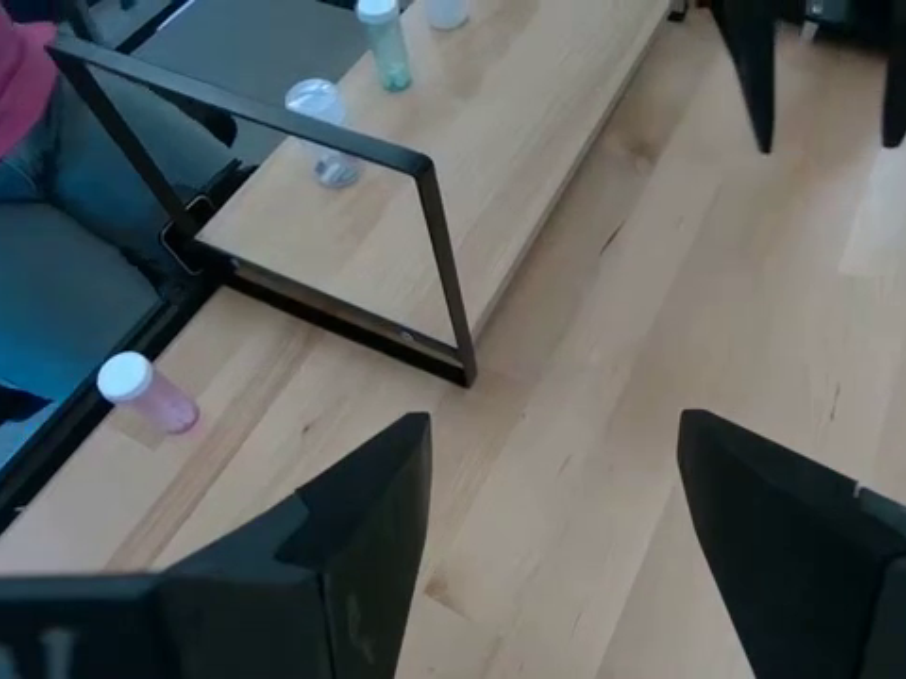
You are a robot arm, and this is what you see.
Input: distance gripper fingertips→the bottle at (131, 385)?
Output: 30.3 centimeters
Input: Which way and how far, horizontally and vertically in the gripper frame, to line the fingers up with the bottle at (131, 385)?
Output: left: 21.6 centimeters / down: 8.2 centimeters
